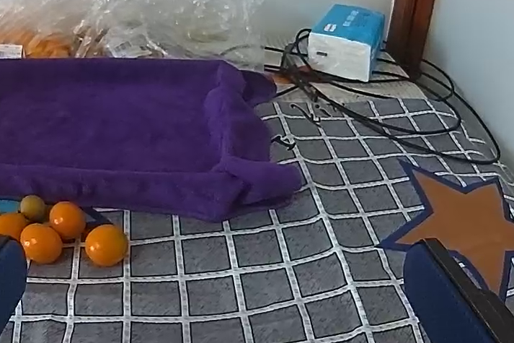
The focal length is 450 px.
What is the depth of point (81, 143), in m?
0.448
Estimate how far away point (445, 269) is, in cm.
8.7
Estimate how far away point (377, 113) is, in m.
0.521
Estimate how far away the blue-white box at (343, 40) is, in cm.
60.0
